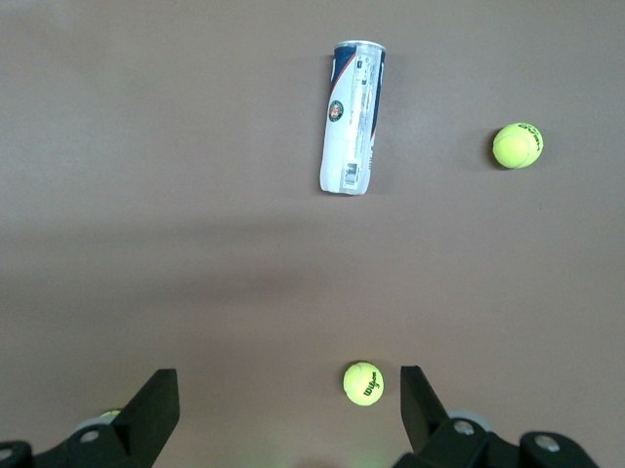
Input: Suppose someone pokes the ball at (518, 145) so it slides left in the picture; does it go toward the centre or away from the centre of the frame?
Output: toward the centre
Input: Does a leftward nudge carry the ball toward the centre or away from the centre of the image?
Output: toward the centre
